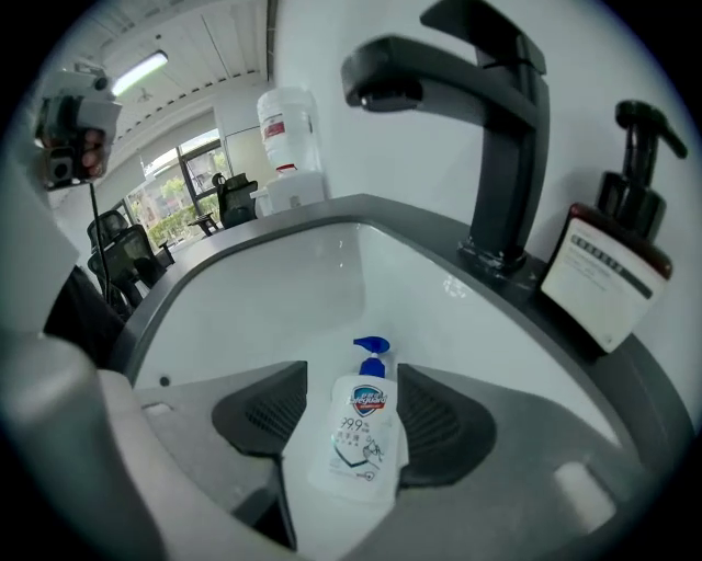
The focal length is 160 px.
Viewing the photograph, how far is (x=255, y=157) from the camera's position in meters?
2.06

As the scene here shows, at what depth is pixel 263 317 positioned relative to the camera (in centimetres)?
25.3

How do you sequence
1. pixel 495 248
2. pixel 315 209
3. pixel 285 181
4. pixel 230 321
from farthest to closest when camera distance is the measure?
pixel 285 181 > pixel 315 209 > pixel 230 321 > pixel 495 248

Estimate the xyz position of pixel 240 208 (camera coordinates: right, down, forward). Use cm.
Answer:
(-123.7, -80.0, 154.7)

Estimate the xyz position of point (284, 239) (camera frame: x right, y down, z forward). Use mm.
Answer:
(-114, -70, 263)

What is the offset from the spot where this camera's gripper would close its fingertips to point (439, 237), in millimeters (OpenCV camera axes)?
(103, -102, 64)

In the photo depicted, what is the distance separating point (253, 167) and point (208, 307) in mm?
3010

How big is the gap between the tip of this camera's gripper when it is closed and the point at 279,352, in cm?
19.5

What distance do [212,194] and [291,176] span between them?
3070 millimetres

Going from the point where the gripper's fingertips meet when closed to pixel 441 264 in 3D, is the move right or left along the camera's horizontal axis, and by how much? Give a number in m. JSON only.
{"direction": "right", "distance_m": 0.086}

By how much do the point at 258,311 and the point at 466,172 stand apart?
362 millimetres

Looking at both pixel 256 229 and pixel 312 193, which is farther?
pixel 312 193

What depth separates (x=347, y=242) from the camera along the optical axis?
27.4 cm

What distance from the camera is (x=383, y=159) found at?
304mm

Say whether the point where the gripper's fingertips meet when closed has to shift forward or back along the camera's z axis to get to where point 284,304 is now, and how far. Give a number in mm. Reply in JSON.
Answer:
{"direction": "forward", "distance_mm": 157}

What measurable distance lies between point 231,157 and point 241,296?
3.14 meters

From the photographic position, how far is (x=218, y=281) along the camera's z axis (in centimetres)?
22.3

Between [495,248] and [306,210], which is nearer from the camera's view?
[495,248]

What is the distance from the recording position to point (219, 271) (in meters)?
0.23

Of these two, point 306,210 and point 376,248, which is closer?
point 376,248

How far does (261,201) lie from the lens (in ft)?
4.32

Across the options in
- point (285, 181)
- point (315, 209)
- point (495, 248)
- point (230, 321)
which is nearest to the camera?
point (495, 248)

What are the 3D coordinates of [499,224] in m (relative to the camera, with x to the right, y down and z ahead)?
(0.111, -0.043, 0.098)

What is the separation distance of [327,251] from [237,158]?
311.5 cm

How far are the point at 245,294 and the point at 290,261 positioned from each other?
9.2cm

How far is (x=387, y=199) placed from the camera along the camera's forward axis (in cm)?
34.0

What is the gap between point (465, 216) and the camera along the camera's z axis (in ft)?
0.63
